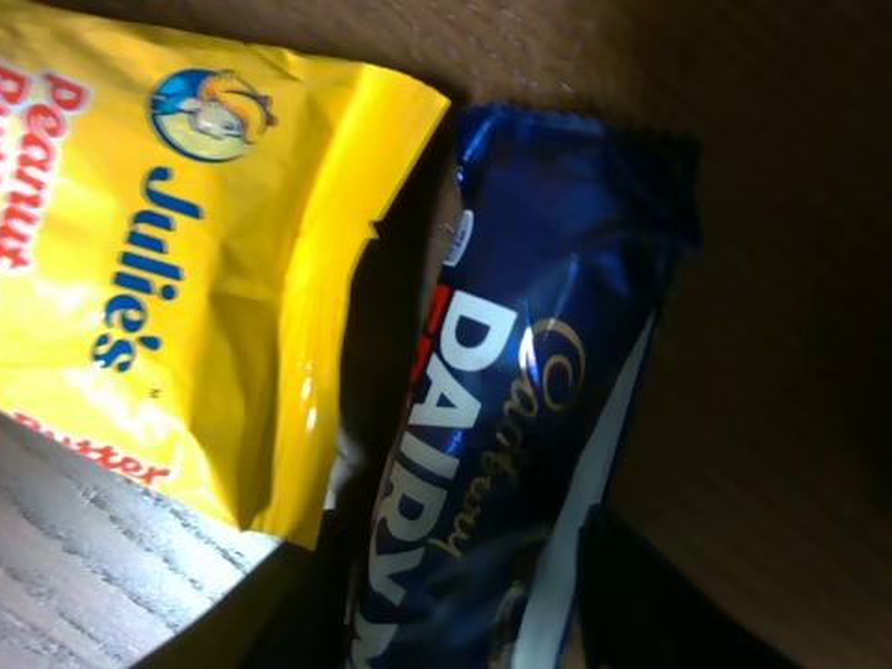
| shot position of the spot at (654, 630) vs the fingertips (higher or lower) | lower |
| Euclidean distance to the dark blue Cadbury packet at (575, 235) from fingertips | 5.3 cm |
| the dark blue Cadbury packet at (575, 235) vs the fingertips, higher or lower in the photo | higher |
